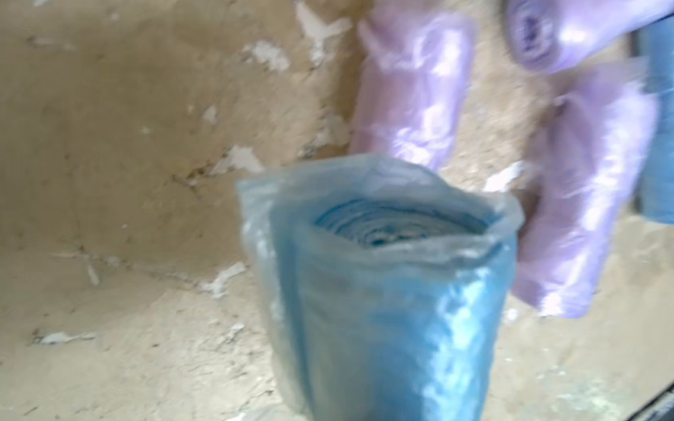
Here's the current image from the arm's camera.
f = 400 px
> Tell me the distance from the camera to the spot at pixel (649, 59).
Estimated at 17 centimeters.
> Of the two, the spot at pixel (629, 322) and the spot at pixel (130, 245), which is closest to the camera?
The spot at pixel (130, 245) is nearer.
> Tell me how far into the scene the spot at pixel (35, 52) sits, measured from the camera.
That's 14 centimeters.
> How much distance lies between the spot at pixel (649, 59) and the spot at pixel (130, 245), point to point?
approx 24 centimeters
